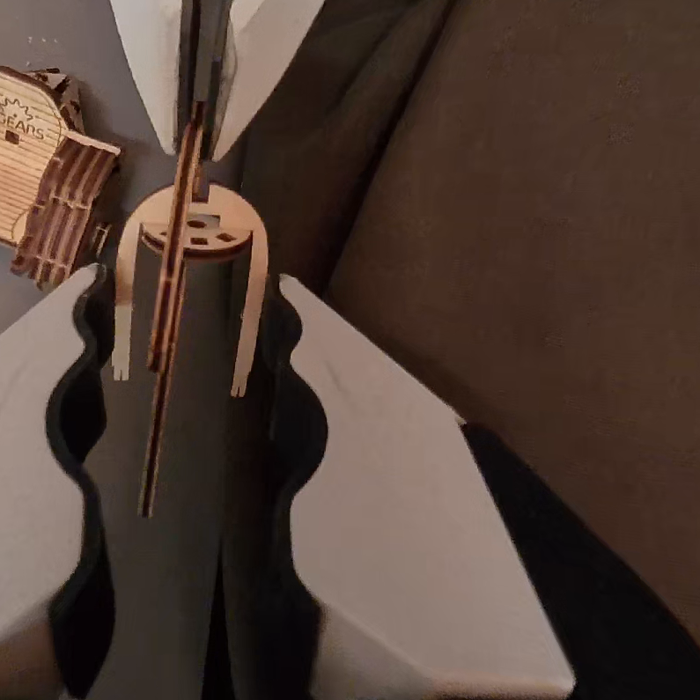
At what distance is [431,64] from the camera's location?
214mm

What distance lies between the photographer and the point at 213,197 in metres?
0.136

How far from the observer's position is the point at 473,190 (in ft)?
0.628

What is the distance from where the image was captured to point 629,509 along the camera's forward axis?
0.151m

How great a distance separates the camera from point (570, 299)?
17.0 cm

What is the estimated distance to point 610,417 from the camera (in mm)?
158

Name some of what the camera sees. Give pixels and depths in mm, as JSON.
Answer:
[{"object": "thin flat wooden strip", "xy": [161, 368], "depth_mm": 139}]

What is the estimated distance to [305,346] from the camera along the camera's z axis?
110mm
